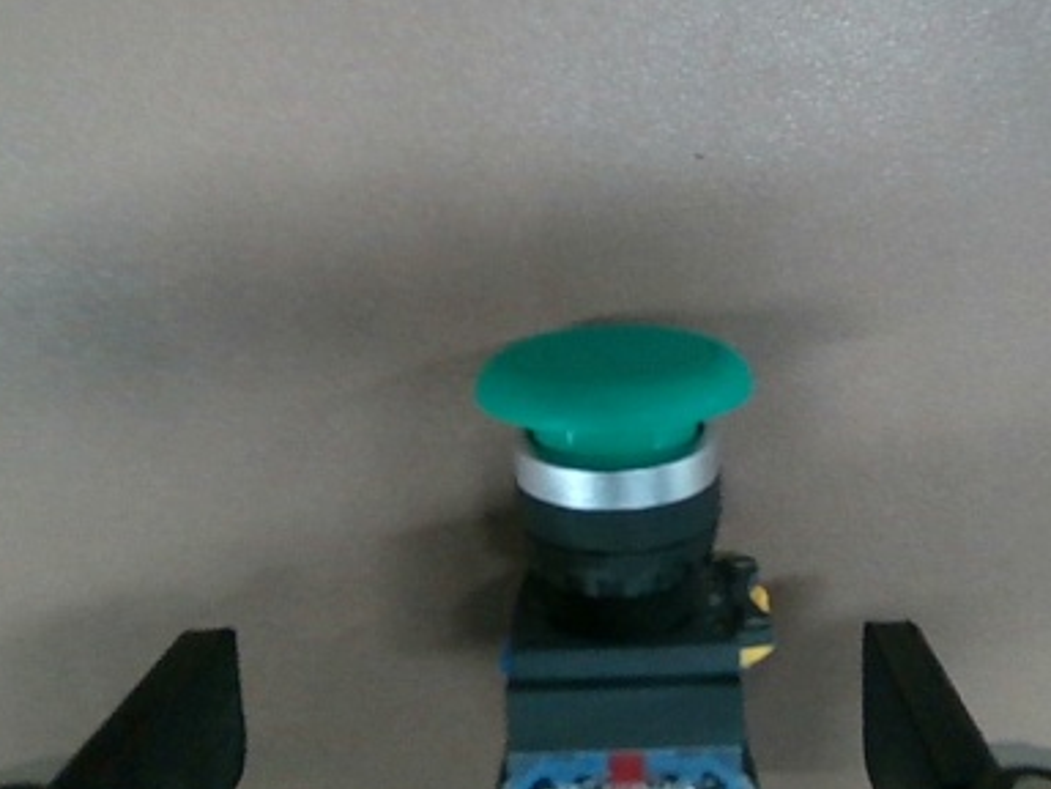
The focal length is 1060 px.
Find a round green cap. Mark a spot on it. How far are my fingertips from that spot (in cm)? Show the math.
Where the fingertips would meet: at (552, 645), depth ≈ 16.4 cm
Round green cap: at (606, 393), depth ≈ 14.9 cm
Forward = object depth − fingertip depth = 14.9 − 16.4 = -1.5 cm
Right of the fingertips ≈ 0.9 cm
Down from the fingertips ≈ -4.1 cm
Total distance = √(forward² + right² + down²) = √((-1.5)² + 0.9² + (-4.1)²) = 4.5 cm
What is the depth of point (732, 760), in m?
0.15
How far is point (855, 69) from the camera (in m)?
0.16
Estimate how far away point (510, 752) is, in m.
0.15
